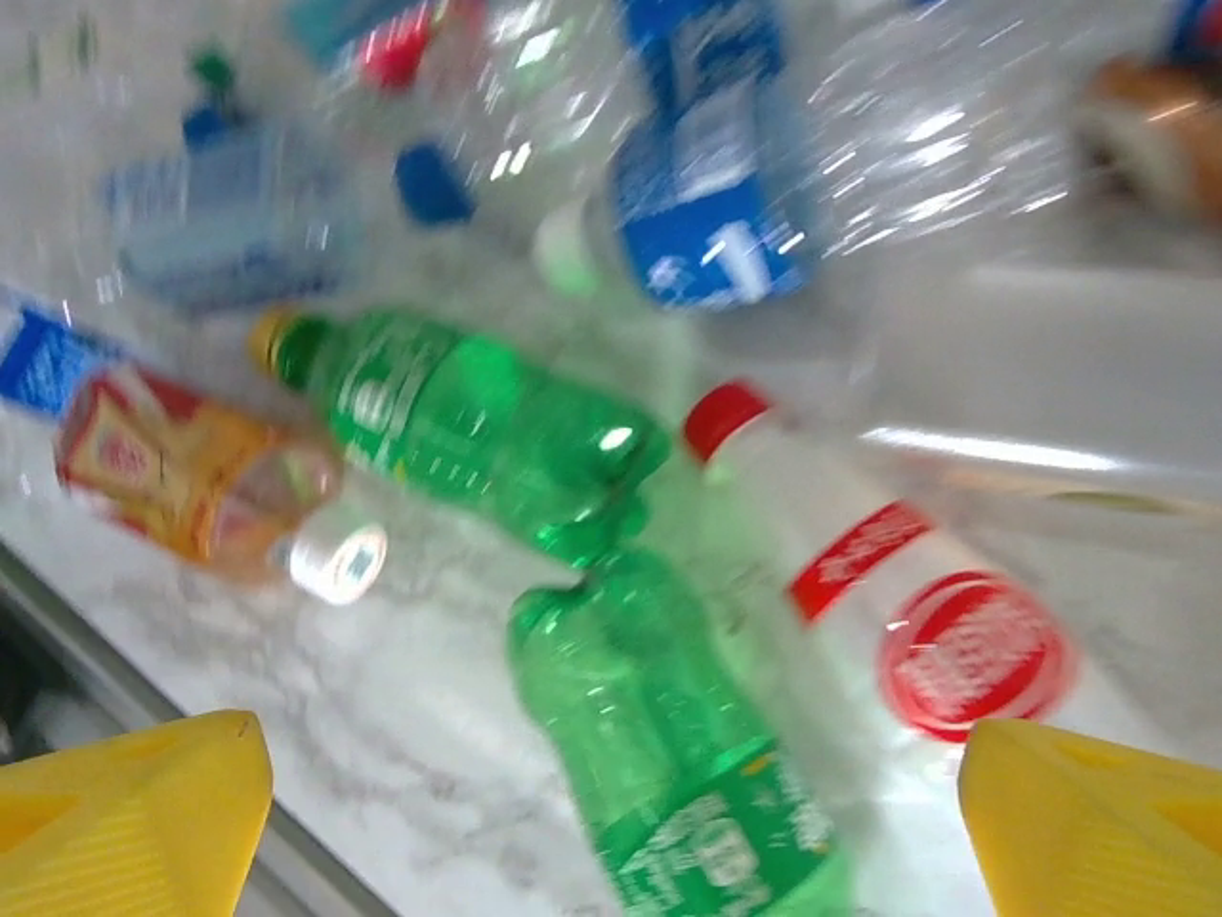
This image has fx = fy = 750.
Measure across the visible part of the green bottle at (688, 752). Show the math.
Real size ≈ 5.5 cm
Edges: (579, 807), (760, 717)
Apparent size = √((760 − 579)² + (807 − 717)²) = 202 px
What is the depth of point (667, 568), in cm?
23.0
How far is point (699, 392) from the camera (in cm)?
26.5
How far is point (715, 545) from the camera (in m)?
0.25
